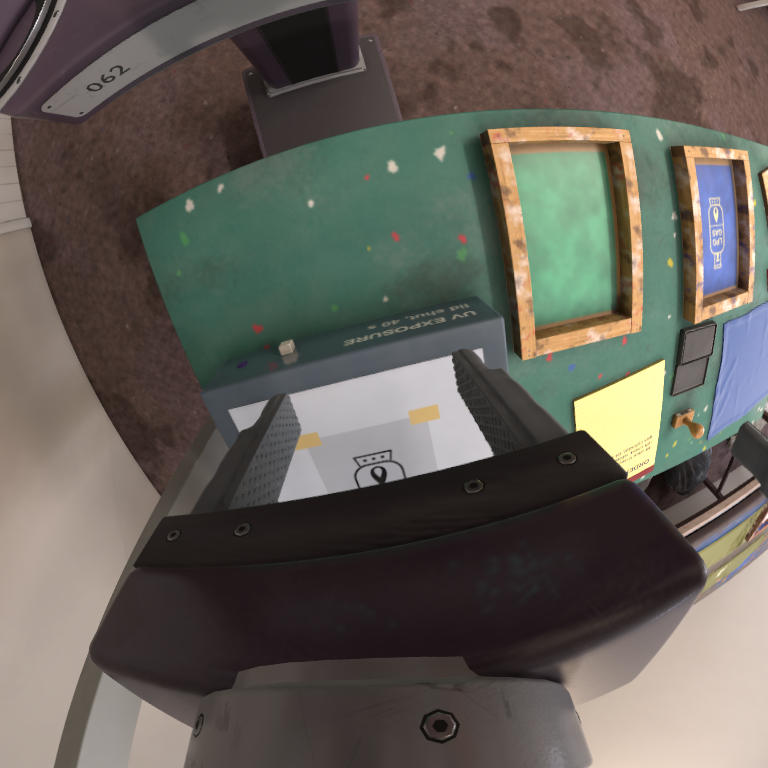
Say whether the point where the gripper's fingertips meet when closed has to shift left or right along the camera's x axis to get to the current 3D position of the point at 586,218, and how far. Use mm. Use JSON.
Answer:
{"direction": "right", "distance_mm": 285}

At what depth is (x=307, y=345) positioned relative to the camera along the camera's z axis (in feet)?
1.391

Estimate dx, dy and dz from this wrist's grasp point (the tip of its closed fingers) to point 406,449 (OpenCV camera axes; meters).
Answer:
(0.033, 0.076, 0.243)

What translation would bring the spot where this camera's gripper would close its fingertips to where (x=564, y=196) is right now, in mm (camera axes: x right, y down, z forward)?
(246, -254, 196)

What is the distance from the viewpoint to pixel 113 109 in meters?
0.783

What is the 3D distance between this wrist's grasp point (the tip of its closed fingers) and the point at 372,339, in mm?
207

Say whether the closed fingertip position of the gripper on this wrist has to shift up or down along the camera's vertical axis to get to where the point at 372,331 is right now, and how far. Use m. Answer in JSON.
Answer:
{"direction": "up", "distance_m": 0.066}

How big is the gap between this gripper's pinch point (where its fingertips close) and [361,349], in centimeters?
18.9

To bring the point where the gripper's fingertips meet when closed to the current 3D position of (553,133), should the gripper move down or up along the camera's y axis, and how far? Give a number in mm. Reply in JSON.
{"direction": "up", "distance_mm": 308}

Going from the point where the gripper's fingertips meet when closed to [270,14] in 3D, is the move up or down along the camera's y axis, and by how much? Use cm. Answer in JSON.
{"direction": "up", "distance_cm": 25.5}

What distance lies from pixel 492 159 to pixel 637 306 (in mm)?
304

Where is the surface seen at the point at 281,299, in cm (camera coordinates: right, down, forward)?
(-13.2, -10.9, 43.5)

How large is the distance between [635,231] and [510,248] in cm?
20.4

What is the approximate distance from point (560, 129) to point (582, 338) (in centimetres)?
28.7

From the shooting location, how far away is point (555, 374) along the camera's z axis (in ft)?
1.666

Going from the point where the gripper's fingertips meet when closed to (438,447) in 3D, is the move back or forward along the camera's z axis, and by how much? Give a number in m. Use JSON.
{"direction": "forward", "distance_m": 0.245}

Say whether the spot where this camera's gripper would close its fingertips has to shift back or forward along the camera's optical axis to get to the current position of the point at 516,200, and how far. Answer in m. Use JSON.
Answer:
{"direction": "forward", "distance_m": 0.174}

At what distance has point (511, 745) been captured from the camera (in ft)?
0.069

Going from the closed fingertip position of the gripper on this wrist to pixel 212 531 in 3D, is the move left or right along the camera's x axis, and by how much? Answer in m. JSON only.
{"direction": "left", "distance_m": 0.034}

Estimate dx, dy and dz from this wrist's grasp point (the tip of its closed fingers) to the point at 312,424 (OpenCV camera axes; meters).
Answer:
(-0.078, 0.043, 0.219)
